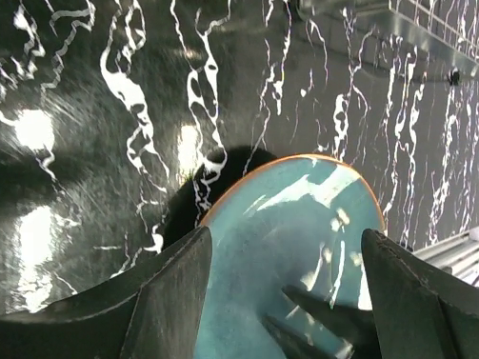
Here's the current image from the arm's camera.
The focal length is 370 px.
### How far to the side of the end effector does the teal plate near (283, 208) lie?
Left by 7 mm

### The teal plate near (283, 208) — depth?
300 mm

